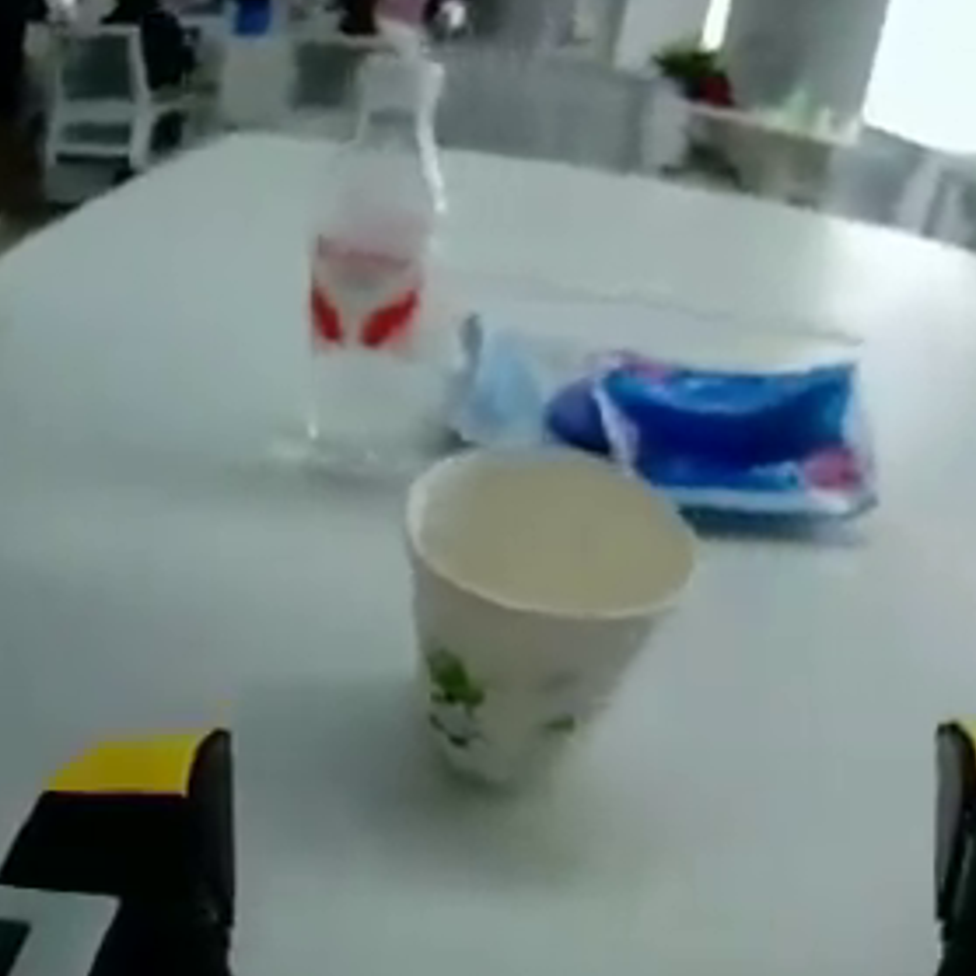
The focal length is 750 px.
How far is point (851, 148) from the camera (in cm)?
280.8
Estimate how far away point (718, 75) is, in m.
3.35
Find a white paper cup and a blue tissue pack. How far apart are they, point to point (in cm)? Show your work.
White paper cup: at (547, 554), depth ≈ 21.9 cm
Blue tissue pack: at (743, 442), depth ≈ 35.0 cm
Gap across the image ≈ 9.6 cm
Depth gap = 35.0 - 21.9 = 13.1 cm
Distance = sqrt(gap across the image^2 + depth gap^2) = sqrt(9.6^2 + 13.1^2) = 16.2 cm
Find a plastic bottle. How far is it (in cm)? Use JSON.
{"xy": [376, 222], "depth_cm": 27.0}
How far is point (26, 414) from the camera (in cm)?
31.1
